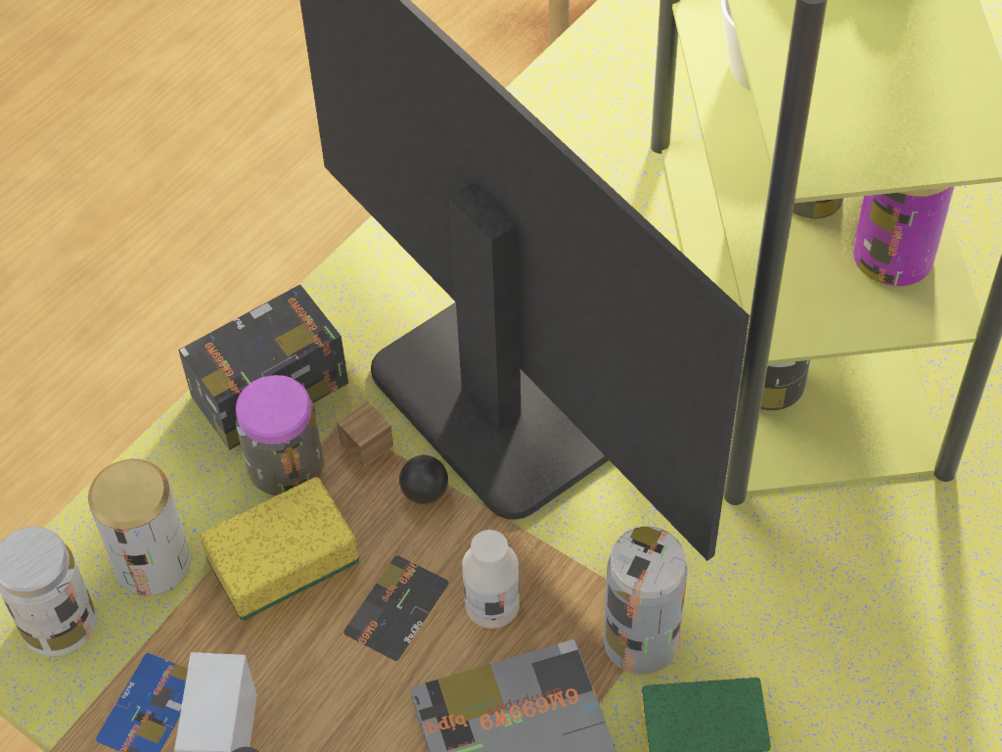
is the spot at pixel (491, 742) closer than 300 cm to the camera Answer: yes
depth of the jar at pixel (45, 591)
In cm, please. Answer: 153 cm
Find the distance between the can at pixel (140, 526) and the ball at pixel (424, 479). In cm, please. Answer: 25 cm
If I'm looking through this camera, how far away is the spot at pixel (610, 476), in cm? Answer: 170 cm
